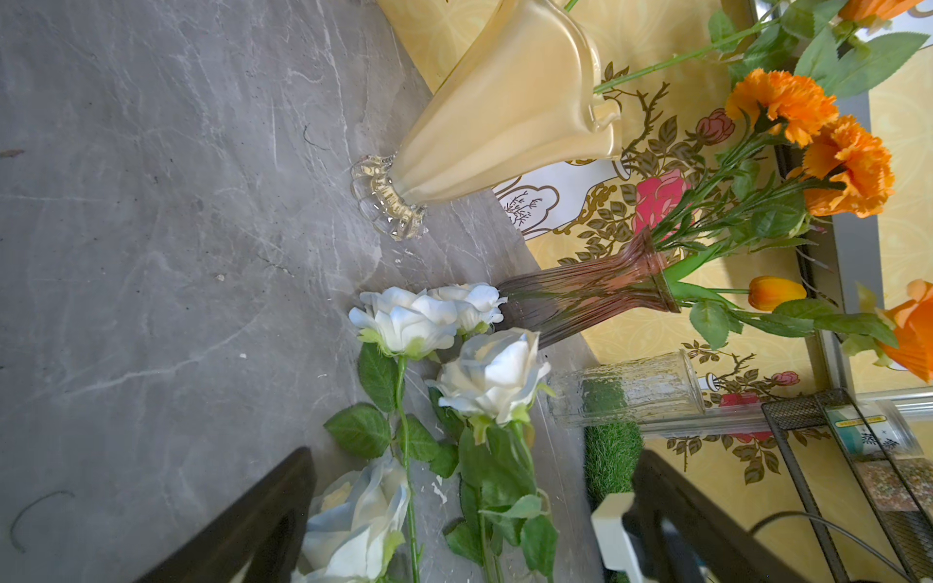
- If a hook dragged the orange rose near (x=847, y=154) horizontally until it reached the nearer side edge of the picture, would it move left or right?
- right
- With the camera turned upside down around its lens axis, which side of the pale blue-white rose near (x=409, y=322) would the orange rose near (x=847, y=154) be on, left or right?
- left
